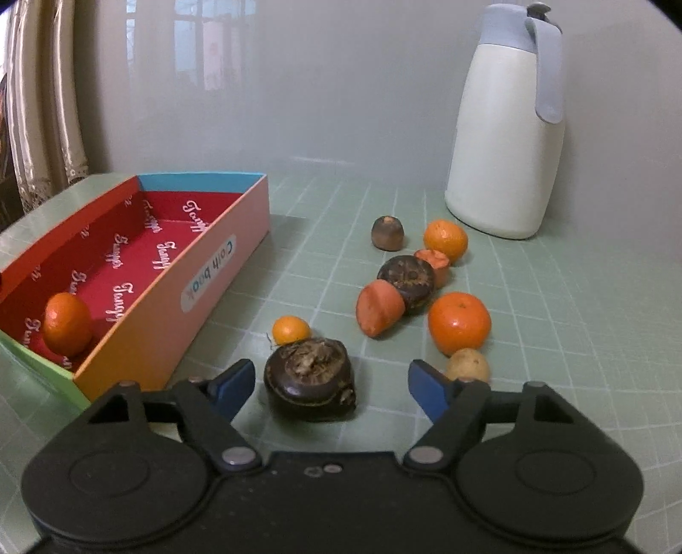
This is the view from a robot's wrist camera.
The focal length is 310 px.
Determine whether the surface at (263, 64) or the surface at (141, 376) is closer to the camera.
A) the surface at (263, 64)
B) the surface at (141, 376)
B
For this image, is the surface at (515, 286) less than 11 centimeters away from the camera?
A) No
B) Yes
A
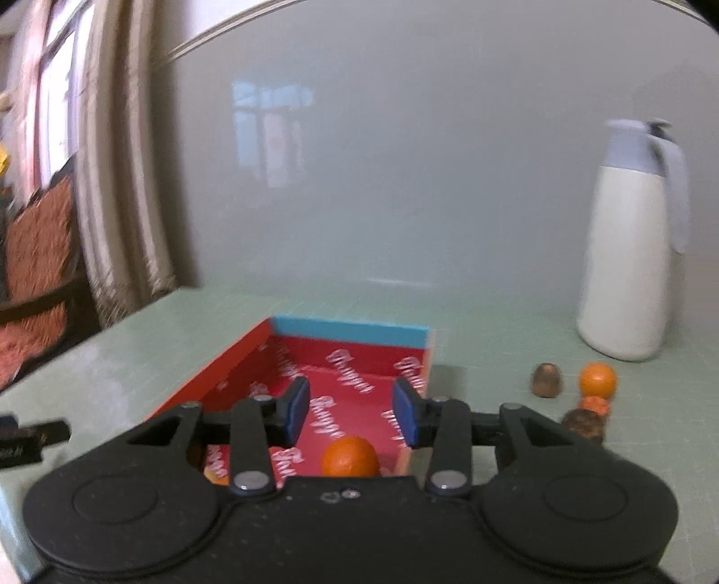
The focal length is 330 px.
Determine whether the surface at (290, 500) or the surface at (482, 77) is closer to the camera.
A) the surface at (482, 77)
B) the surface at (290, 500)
B
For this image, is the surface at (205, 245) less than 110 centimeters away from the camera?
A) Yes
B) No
A
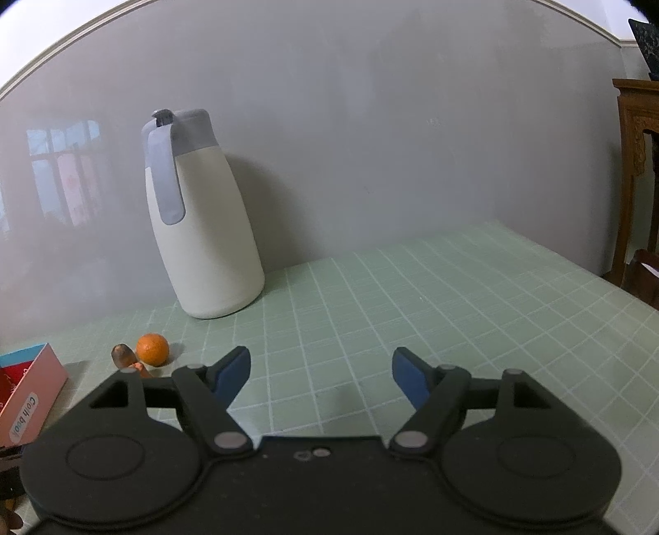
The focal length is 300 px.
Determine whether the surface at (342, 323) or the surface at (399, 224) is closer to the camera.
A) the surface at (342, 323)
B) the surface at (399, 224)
A
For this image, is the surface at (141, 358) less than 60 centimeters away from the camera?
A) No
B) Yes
B
